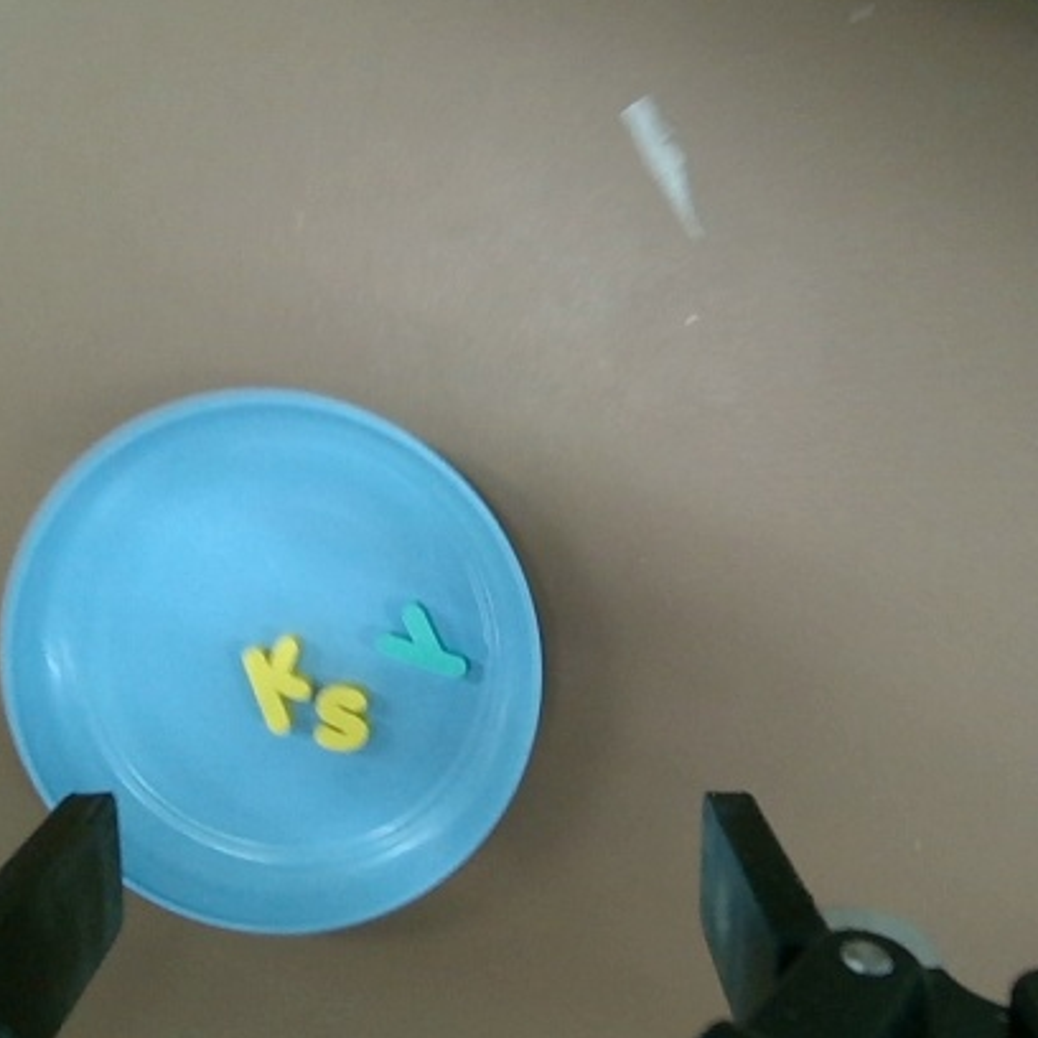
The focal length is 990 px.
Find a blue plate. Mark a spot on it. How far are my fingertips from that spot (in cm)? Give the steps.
Where the fingertips would meet: pixel (414, 813), depth ≈ 16.4 cm
Blue plate: pixel (240, 520), depth ≈ 36.7 cm
Ahead = object depth − fingertip depth = 36.7 − 16.4 = 20.3 cm
Right of the fingertips ≈ -7.7 cm
Down from the fingertips ≈ -3.3 cm
Total distance = √(ahead² + right² + down²) = √(20.3² + (-7.7)² + (-3.3)²) = 22.0 cm
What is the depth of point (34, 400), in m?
0.376
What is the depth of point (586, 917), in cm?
37.9
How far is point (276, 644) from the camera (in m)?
0.371
